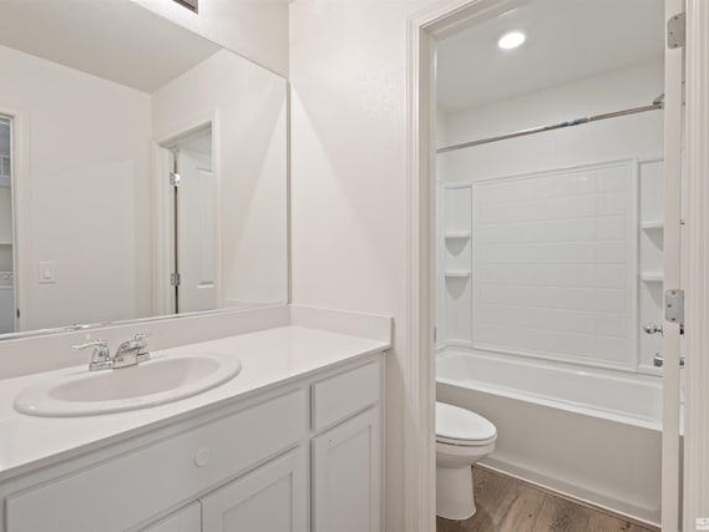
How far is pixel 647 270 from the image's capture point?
2.19 metres

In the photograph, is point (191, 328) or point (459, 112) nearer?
point (191, 328)

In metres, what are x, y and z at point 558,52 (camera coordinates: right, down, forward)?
(1.19, -1.24, 2.07)

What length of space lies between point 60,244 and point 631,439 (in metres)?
2.39

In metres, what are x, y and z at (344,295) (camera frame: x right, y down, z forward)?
(-0.04, 0.13, 1.49)

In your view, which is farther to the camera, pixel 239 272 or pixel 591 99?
pixel 591 99

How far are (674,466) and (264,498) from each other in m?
1.03

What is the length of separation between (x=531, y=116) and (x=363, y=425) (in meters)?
2.45

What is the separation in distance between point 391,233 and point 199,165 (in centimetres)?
84

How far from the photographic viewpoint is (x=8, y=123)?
38.1 inches

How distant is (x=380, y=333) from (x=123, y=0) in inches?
57.5

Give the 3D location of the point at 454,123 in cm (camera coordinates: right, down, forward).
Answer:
(81, -116, 290)

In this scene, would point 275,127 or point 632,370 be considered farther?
point 632,370

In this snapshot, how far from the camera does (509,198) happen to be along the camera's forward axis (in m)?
2.67

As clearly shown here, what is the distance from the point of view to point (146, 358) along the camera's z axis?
1.08 m

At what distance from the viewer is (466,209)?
289cm

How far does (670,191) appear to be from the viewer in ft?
2.87

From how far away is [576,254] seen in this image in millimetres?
2418

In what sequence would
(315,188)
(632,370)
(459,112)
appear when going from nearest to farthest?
(315,188) < (632,370) < (459,112)

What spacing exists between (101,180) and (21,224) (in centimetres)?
26

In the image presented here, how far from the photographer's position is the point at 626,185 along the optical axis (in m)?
2.24

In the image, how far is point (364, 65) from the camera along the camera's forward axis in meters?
1.41

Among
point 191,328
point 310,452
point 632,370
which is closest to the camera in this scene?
point 310,452
